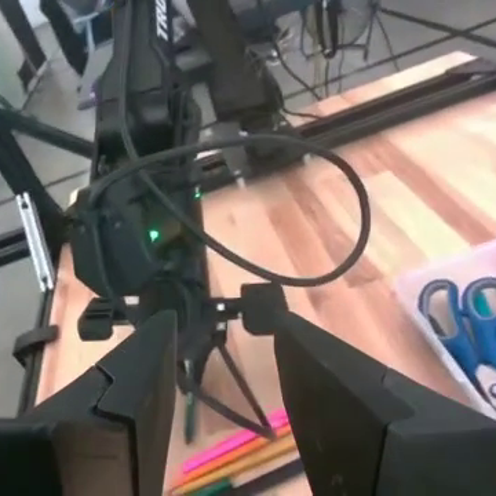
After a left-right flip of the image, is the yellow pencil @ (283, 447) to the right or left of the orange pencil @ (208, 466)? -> Left
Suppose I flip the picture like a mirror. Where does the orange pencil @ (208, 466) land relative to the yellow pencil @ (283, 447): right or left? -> Right
